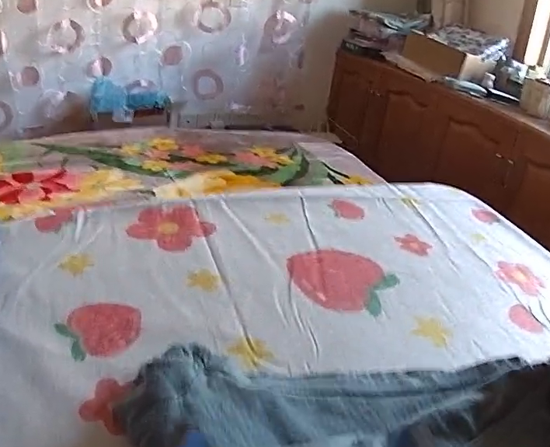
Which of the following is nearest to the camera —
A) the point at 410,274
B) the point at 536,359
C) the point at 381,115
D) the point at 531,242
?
the point at 536,359

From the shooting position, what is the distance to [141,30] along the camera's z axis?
6.454 ft

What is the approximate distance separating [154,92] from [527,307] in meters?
2.008

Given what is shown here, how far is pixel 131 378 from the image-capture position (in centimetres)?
23.9

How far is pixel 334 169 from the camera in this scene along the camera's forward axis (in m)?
1.433

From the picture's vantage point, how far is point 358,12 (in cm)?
222.2

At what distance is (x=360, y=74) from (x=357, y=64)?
2.08 inches

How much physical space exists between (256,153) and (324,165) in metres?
0.202

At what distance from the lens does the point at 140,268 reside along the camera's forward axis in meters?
0.329

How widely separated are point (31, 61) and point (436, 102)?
1.670m

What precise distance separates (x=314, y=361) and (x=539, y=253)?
31.4 cm

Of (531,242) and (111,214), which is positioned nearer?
(111,214)

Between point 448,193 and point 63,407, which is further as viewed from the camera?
point 448,193

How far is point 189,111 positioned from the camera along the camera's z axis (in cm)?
220.3

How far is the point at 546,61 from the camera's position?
1.857 meters

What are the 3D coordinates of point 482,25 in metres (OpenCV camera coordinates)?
(0.966, -1.008, 2.052)

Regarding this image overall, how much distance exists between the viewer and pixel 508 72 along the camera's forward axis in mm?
1834

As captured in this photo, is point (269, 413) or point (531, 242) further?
point (531, 242)

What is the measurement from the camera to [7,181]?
3.574 feet

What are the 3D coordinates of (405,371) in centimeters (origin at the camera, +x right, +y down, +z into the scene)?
(7.7, 8.6, 26.7)

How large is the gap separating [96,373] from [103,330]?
35 mm

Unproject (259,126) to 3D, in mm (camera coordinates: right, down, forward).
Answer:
(-77, -486, 2372)

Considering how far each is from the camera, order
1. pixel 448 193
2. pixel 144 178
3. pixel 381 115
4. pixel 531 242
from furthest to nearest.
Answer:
1. pixel 381 115
2. pixel 144 178
3. pixel 448 193
4. pixel 531 242
